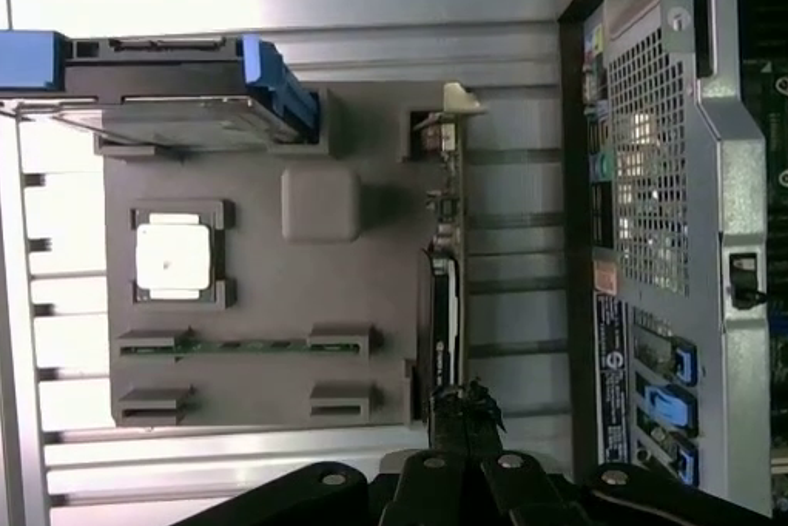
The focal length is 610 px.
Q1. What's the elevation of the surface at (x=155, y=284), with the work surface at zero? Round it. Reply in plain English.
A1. It's 2 centimetres up.

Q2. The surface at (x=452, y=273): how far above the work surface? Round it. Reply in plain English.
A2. Its height is 8 centimetres.

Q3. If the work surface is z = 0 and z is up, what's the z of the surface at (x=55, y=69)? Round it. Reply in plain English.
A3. It's 16 centimetres up.

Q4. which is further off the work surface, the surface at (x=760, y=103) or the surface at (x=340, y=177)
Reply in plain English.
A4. The surface at (x=340, y=177) is higher.

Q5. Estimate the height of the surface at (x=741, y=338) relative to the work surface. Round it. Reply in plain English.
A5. Its height is 17 centimetres.

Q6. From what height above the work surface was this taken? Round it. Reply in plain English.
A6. The camera is at 37 centimetres.

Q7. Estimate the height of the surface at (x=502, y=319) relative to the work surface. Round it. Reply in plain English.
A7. It's 0 centimetres up.

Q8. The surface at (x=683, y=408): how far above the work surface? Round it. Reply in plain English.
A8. Its height is 14 centimetres.

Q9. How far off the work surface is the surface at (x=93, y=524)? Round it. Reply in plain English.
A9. It's 0 centimetres up.

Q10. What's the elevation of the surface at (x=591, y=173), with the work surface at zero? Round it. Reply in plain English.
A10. Its height is 2 centimetres.

